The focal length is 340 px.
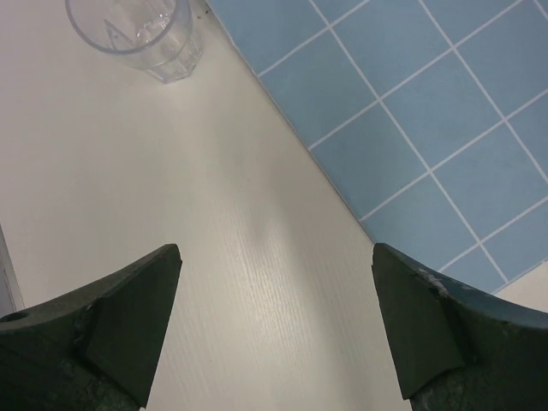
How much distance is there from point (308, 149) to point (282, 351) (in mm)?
197

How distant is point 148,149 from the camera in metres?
0.325

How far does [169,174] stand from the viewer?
0.325m

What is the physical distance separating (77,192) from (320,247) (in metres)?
0.246

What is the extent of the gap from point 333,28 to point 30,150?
0.321 meters

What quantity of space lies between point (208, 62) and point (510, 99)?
28.7 cm

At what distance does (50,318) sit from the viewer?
7.1 cm

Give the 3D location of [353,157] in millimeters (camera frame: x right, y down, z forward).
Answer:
(70, -45, 315)

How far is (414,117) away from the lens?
31.2 cm

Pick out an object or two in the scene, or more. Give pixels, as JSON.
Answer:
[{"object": "clear glass", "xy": [133, 35]}]

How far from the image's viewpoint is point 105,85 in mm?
325

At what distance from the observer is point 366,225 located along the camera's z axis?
1.039 feet

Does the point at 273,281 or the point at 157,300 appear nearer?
the point at 157,300

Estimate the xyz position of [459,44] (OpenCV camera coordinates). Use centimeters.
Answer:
(16.8, -15.0, 30.8)

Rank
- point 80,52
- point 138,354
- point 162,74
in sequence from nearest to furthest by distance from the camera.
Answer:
point 138,354 < point 162,74 < point 80,52

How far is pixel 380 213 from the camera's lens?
316 millimetres

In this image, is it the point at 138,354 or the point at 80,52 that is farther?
the point at 80,52

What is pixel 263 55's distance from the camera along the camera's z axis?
31.7 cm
